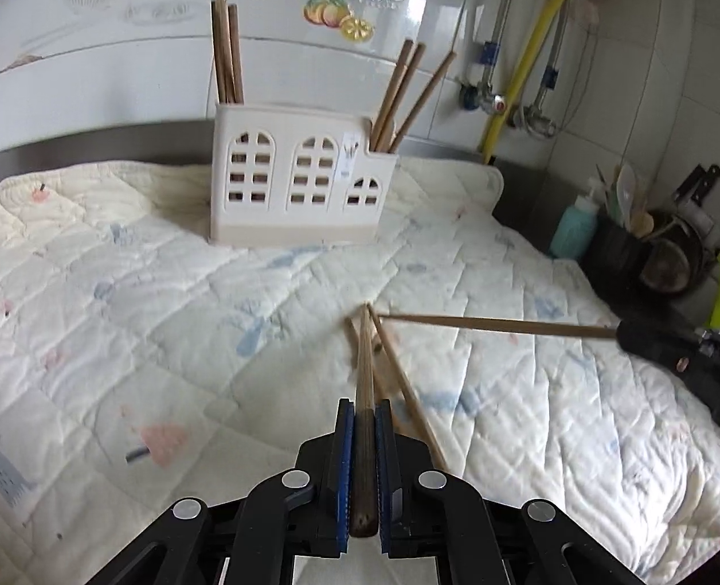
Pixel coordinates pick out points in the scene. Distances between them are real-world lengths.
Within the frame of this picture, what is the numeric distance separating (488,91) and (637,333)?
0.47 meters

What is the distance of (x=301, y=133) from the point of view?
0.30 meters

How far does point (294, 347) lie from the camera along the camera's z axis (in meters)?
0.24

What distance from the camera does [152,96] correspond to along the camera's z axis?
1.059 ft

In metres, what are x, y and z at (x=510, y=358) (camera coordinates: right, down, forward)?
(0.128, 0.055, 0.278)

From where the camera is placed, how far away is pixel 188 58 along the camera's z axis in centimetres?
31.7

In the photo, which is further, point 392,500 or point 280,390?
point 280,390

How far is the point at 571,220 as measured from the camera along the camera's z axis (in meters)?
0.53

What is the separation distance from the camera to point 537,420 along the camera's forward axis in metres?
0.22

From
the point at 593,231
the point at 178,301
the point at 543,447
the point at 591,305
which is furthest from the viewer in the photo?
the point at 593,231

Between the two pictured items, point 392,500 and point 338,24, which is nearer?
point 392,500

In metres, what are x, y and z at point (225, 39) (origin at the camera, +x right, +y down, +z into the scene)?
(-0.109, -0.207, 0.216)

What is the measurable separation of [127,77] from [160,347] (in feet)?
1.11

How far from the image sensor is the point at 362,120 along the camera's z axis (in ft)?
1.03

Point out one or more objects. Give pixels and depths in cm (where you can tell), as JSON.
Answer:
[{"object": "teal bottle", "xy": [572, 231], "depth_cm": 53.2}, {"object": "white house-shaped utensil holder", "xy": [300, 179], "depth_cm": 33.0}, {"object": "wooden chopstick", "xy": [364, 363]}, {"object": "yellow pipe", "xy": [535, 47], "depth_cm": 42.1}, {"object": "quilted mat", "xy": [134, 305], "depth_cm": 23.6}]

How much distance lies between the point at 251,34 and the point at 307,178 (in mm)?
221

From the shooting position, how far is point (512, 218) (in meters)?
0.67

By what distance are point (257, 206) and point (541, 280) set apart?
1.175ft
